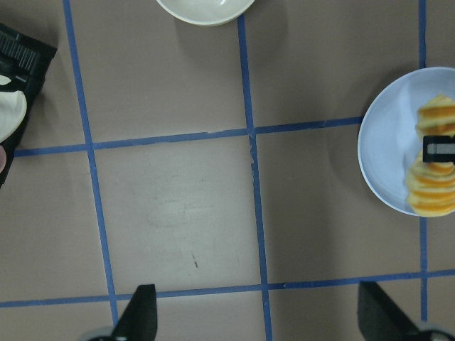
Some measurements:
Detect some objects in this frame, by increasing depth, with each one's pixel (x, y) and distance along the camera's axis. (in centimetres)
1. yellow bread slice: [436, 116]; 38.4 cm
2. white cup: [13, 105]; 44.3 cm
3. black dish rack: [25, 60]; 44.4 cm
4. white plate: [388, 142]; 46.6 cm

